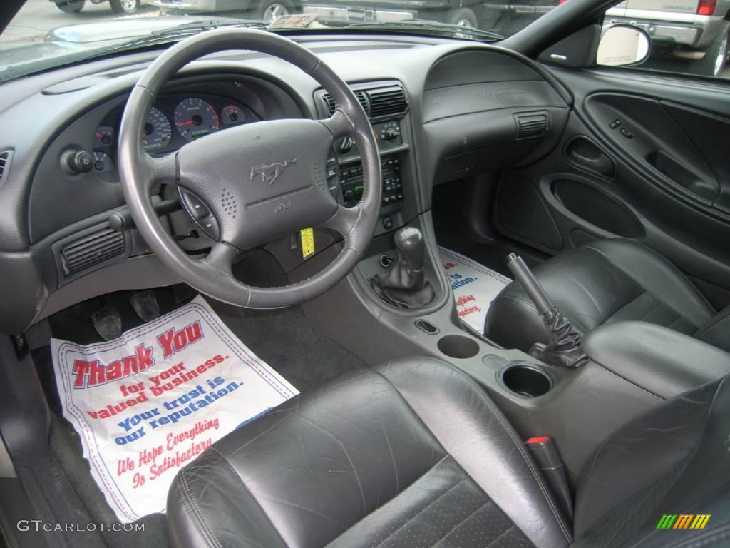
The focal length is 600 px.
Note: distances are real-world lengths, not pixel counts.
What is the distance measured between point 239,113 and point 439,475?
1.04 meters

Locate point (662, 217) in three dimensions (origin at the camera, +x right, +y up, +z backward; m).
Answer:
(1.05, 0.20, -2.11)

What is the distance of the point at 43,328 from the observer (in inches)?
73.3

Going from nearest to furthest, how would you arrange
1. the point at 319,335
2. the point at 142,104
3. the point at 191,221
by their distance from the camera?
the point at 142,104, the point at 191,221, the point at 319,335

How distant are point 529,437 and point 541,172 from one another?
145 cm

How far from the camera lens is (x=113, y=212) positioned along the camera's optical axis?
4.13 ft

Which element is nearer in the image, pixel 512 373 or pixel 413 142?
pixel 512 373

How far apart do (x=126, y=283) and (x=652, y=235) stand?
1.74 metres

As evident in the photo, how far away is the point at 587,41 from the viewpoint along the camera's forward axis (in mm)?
2219

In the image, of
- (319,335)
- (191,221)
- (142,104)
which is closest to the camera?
(142,104)

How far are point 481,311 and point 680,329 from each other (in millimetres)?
765

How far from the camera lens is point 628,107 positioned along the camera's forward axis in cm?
216

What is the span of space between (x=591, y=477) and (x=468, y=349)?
721mm

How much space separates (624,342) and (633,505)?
0.44 meters

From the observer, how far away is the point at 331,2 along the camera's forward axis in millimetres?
2152

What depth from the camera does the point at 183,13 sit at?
5.54ft

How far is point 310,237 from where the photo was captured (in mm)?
1713

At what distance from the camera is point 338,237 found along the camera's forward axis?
1.60 meters

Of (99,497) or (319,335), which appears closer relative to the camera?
(99,497)

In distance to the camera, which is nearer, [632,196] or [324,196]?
[324,196]

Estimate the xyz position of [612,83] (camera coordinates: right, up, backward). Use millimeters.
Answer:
(901, 696, -2191)

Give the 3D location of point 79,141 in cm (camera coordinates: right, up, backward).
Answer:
(-57, 27, -121)

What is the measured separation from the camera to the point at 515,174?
2537mm
